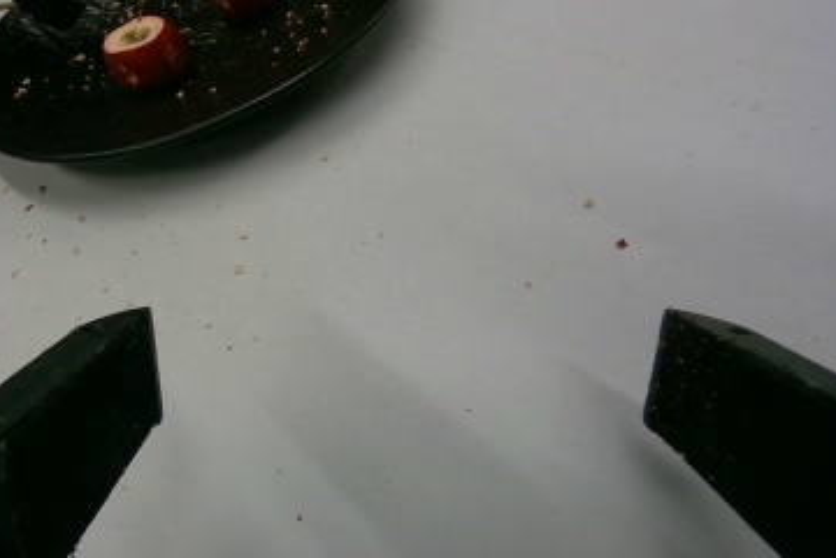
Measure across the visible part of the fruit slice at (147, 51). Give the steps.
Actual span ≈ 3.1 cm
Opposite edges: (109, 71), (179, 36)
Span in pixels = √((179 - 109)² + (71 - 36)²) = 78 px
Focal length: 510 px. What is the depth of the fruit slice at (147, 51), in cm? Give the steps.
Depth = focal length × actual span / span in pixels = 510 × 3.1 / 78 = 20.3 cm
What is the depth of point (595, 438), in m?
0.106
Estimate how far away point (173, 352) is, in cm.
14.3
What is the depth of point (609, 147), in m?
0.148
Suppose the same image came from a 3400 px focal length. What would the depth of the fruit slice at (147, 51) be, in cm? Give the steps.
Depth = focal length × actual span / span in pixels = 3400 × 3.1 / 78 = 135.1 cm
